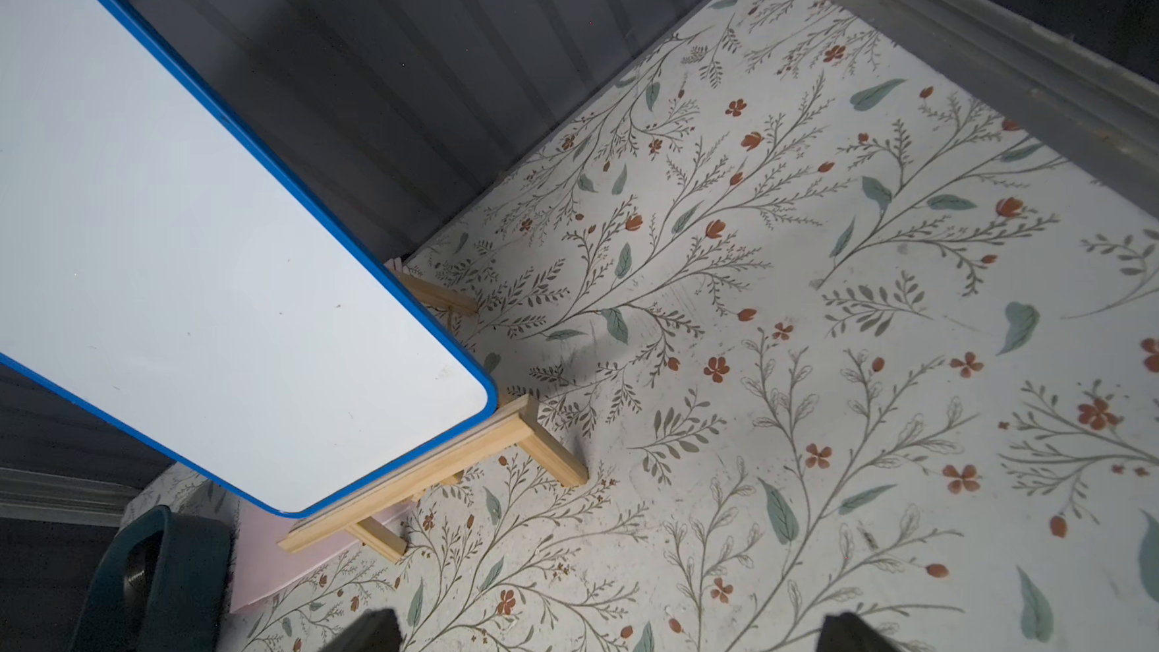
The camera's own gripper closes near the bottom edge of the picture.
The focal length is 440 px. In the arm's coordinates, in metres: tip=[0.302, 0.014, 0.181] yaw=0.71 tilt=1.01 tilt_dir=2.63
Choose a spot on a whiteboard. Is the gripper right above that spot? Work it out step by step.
Whiteboard: at (172, 269)
Spot straight below the gripper: (773, 624)
Error right in the image ≈ -0.207 m
Error up in the image ≈ 0.135 m
Image right, in the arm's axes = (cos(yaw), sin(yaw)) = (cos(0.71), sin(0.71)) = (0.758, 0.652)
Image up, in the arm's axes = (-sin(yaw), cos(yaw)) = (-0.652, 0.758)
Move = error right * image right + error up * image up = -0.207 * (0.758, 0.652) + 0.135 * (-0.652, 0.758) = (-0.245, -0.033) m
Goal = tip + move = (0.302, 0.014) + (-0.245, -0.033) = (0.057, -0.019) m
Length of the move = sqrt((-0.245)^2 + (-0.033)^2) = 0.247 m
Lined up (within 0.02 m)? 0.247 >= 0.02, so no
